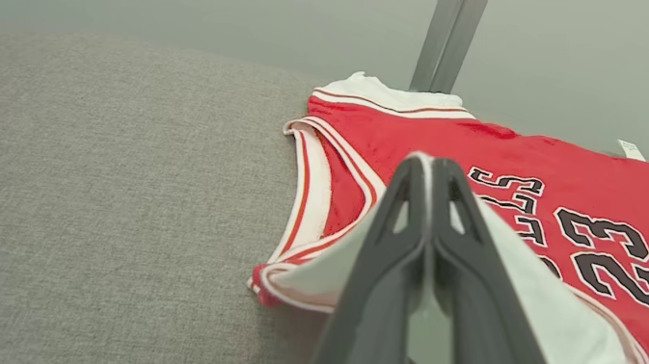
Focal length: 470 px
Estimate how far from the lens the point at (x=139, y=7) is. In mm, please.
Estimated at 748 millimeters.
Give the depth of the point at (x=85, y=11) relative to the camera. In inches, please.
Depth: 29.8 inches.
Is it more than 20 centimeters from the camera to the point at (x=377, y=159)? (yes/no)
yes
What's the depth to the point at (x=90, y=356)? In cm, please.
Somewhere near 22.3 centimeters.
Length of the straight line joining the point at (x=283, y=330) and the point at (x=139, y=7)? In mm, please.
About 660 millimeters apart.
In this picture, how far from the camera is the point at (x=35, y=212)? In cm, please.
27.6 centimeters from the camera.
